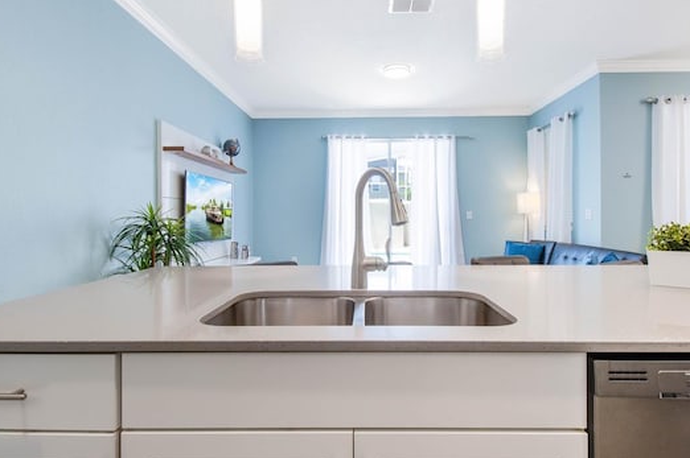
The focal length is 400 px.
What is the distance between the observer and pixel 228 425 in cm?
76

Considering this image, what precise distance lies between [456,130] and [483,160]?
556mm

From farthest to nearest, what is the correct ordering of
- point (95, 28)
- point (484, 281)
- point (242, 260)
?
point (242, 260)
point (95, 28)
point (484, 281)

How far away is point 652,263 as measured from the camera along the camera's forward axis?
121 cm

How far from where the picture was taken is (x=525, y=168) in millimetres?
5339

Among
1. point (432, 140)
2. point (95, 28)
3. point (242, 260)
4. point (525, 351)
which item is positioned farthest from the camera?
point (432, 140)

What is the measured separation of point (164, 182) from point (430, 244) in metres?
3.46

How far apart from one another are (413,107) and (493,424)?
16.4 ft

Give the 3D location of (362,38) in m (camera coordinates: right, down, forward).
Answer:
(0.15, -1.52, 3.14)

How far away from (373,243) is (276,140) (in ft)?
6.52

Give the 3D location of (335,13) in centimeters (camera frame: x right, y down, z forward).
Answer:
(-6, -151, 275)

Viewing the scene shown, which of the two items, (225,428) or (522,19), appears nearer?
(225,428)

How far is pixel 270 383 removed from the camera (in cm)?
75

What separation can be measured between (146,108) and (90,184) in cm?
79

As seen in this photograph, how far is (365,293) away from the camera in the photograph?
3.97 feet

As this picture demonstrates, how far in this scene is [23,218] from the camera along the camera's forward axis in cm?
183

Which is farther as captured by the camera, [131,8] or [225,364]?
[131,8]

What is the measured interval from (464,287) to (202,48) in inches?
124

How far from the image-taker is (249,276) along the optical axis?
1.49 m

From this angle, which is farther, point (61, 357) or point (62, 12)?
point (62, 12)

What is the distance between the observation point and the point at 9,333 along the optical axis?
30.8 inches

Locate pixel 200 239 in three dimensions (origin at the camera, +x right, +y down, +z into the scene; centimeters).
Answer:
(-128, 9, 361)

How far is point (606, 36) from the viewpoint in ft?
10.0
